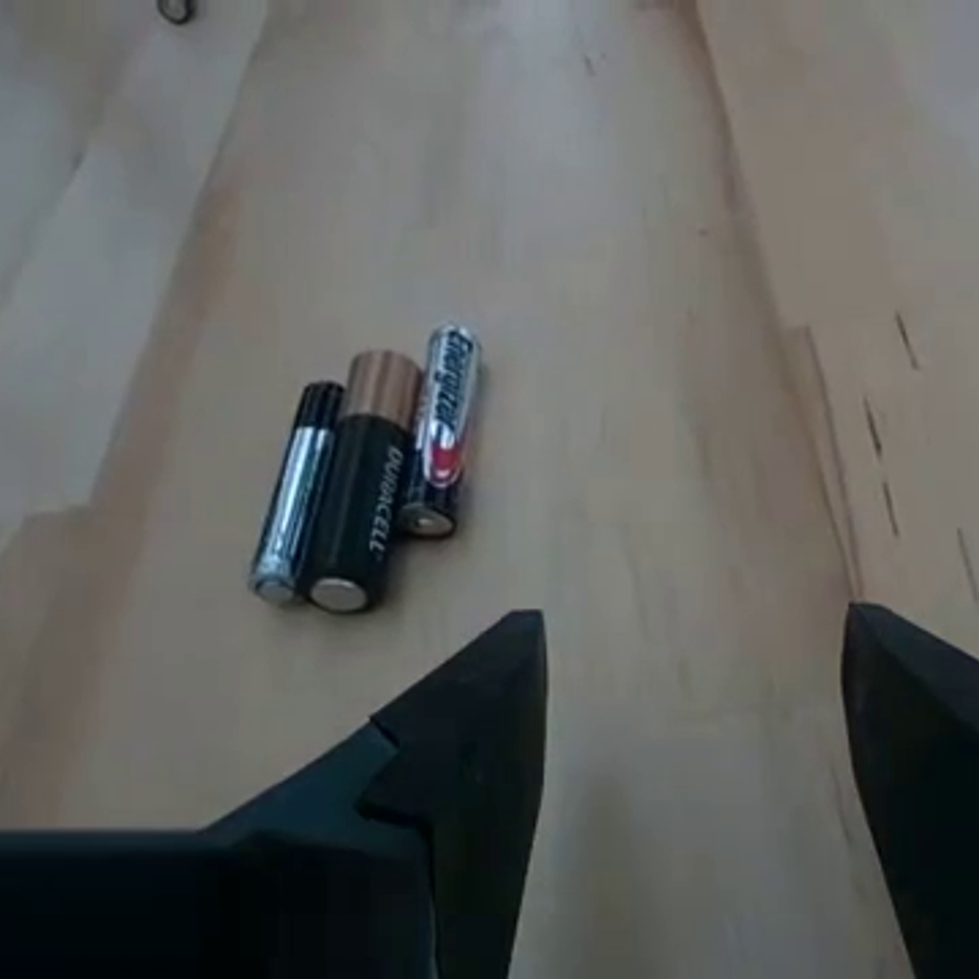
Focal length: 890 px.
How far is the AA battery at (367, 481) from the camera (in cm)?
15.3
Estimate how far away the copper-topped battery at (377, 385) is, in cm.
15.9
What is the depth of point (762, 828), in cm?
11.3
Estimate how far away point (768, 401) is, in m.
0.155
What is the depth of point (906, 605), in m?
0.127
